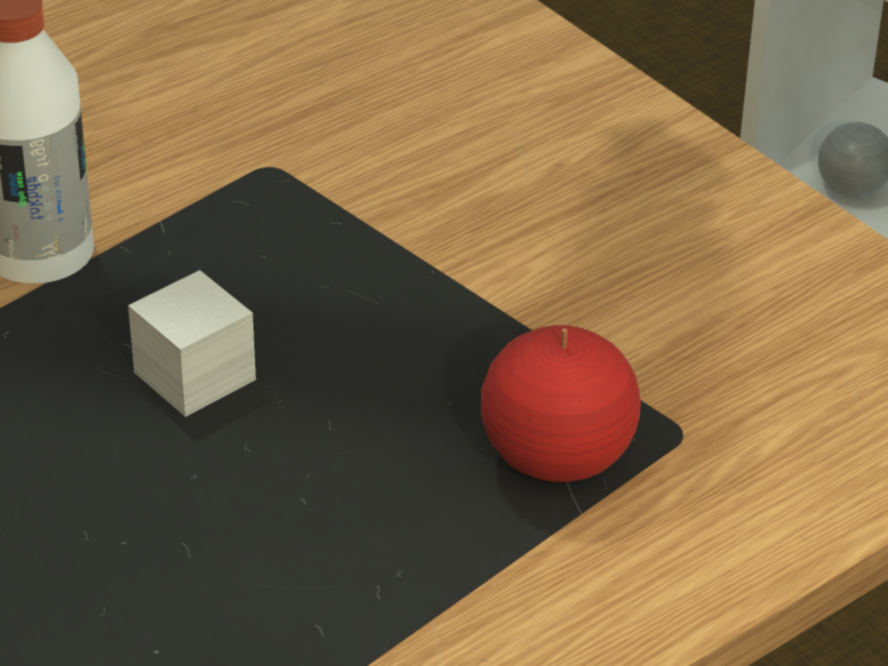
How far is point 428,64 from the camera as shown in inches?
57.12

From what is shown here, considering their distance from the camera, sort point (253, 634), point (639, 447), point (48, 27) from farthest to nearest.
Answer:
1. point (48, 27)
2. point (639, 447)
3. point (253, 634)

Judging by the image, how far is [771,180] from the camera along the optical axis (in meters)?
1.369

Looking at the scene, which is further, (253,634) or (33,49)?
(33,49)

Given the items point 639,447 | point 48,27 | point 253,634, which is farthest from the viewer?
point 48,27

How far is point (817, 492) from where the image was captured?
3.879 feet

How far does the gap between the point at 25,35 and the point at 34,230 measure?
10.8cm

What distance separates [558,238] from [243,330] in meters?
0.200

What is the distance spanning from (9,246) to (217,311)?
0.442 ft

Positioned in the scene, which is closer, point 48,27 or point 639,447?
point 639,447

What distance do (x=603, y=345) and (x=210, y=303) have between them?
0.637 ft

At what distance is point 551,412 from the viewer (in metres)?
1.139

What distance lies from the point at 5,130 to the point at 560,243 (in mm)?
294

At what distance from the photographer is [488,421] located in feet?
3.814

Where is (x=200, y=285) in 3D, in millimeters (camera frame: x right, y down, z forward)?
(-118, -23, 1226)

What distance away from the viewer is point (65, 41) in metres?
1.465

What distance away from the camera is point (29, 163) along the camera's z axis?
124.5cm

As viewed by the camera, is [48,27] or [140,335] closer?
[140,335]

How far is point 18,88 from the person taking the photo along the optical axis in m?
1.223

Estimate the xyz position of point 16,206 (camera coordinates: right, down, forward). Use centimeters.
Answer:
(-21.3, -6.3, 126.2)

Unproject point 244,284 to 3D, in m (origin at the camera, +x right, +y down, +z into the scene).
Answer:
(-0.102, -0.025, 1.294)

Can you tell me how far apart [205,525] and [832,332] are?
33.6 centimetres

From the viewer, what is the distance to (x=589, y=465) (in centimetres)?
115.4
